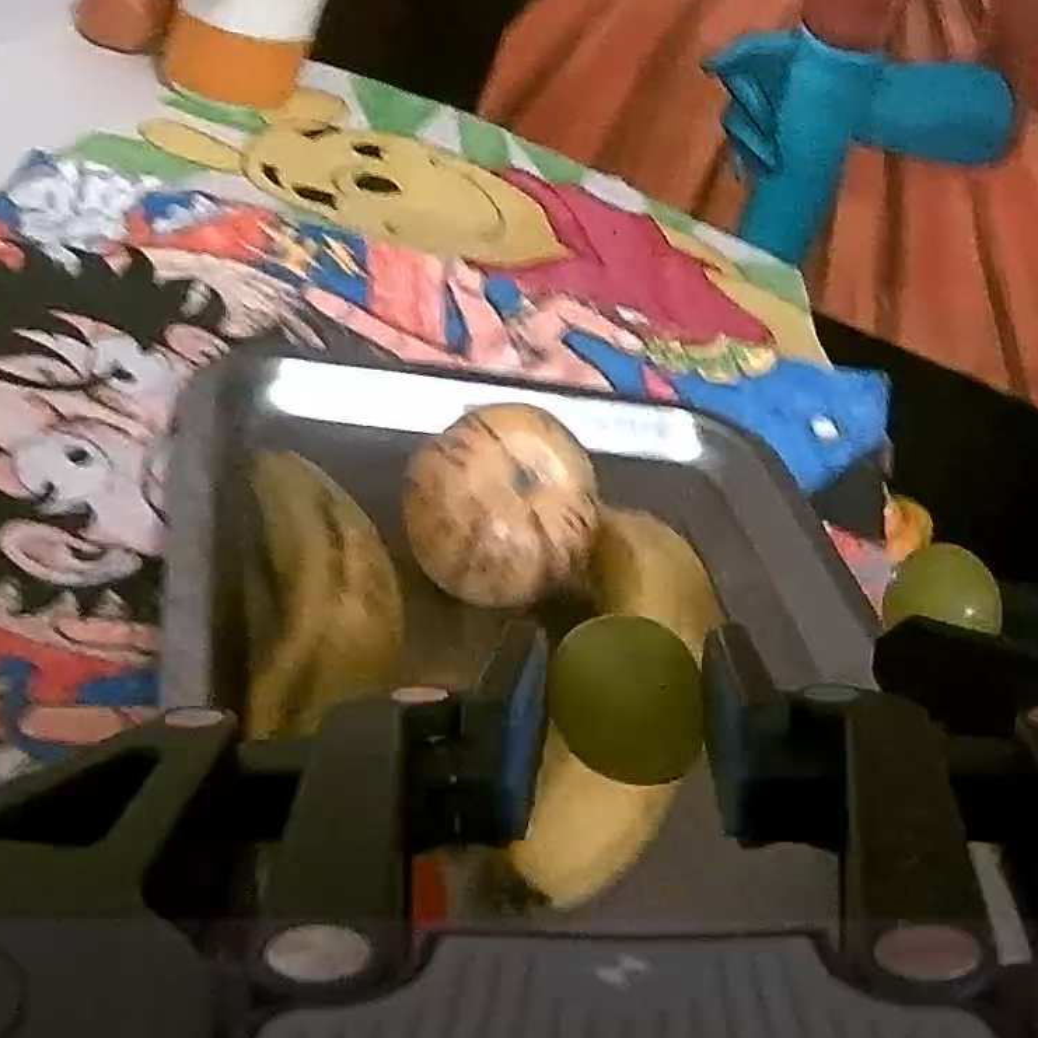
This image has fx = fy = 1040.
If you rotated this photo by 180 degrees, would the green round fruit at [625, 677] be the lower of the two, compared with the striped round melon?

No.

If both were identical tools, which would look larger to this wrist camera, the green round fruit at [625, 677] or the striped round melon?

The green round fruit.

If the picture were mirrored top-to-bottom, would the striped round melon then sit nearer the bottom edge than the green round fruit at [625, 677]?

Yes.

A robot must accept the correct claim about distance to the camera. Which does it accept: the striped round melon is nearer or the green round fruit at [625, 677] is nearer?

The green round fruit is nearer.

